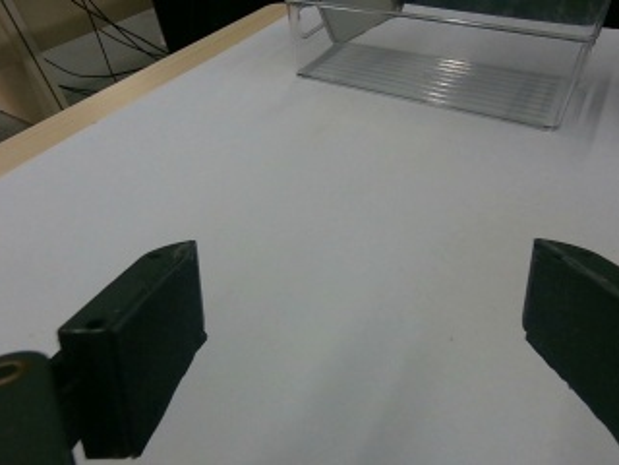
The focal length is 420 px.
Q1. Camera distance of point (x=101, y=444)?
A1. 2.8 inches

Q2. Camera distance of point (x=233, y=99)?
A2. 16.0 inches

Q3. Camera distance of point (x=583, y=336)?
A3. 3.1 inches

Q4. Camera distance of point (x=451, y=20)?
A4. 12.4 inches

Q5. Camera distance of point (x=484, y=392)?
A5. 7.3 inches

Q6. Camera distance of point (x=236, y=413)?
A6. 7.5 inches

